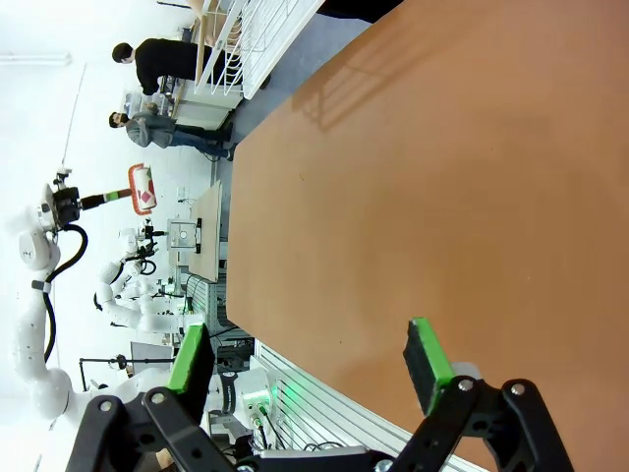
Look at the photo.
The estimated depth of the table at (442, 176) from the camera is 40.0 centimetres.
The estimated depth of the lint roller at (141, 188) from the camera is 86.4 centimetres.
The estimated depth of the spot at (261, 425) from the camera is 94.9 centimetres.
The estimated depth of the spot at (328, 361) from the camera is 60.5 centimetres.
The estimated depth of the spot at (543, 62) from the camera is 26.8 centimetres.
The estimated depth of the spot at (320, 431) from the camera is 72.8 centimetres.
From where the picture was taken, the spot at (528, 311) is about 28.4 centimetres away.
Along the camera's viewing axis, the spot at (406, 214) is 45.7 centimetres out.
